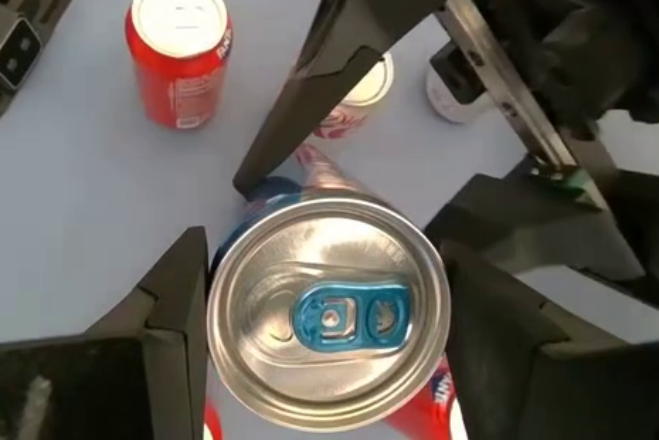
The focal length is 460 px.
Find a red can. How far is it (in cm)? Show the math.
Pixel: (177, 19)
Opposite edges: (131, 51), (228, 51)
Apparent size = 228 - 131 = 97 px
Real size: about 5.7 cm
Depth = focal length * real size / apparent size = 460 * 5.7 / 97 = 27.0 cm
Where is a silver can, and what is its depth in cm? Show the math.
Pixel: (328, 304)
Opposite edges: (248, 407), (397, 213)
Apparent size = sqrt((397 - 248)^2 + (407 - 213)^2) = 245 px
Real size: about 5.0 cm
Depth = focal length * real size / apparent size = 460 * 5.0 / 245 = 9.4 cm
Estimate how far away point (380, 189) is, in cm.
40.8
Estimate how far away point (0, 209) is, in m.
0.331
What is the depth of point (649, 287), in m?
0.136
